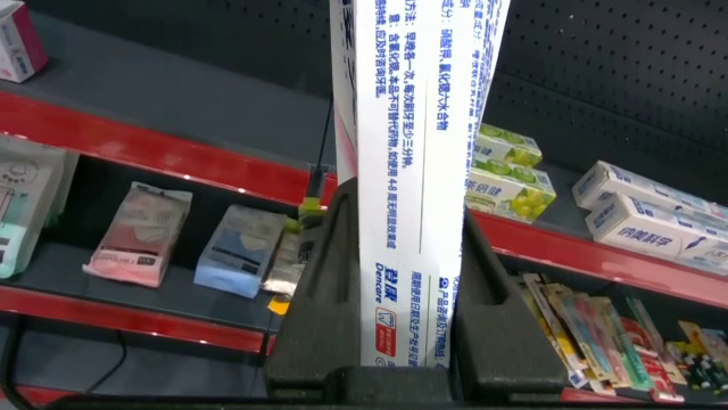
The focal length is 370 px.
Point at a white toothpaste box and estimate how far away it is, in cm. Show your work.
Position in the image: (640, 227)
Edges: (654, 256), (667, 207)
Size in the image = √((667 − 654)² + (256 − 207)²) = 51 px
Real size ≈ 6.6 cm
Distance from the camera = focal length × real size ÷ size in the image = 370 × 6.6 ÷ 51 = 47.9 cm
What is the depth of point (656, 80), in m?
0.614
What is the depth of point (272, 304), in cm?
73.9
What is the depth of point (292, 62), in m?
0.523
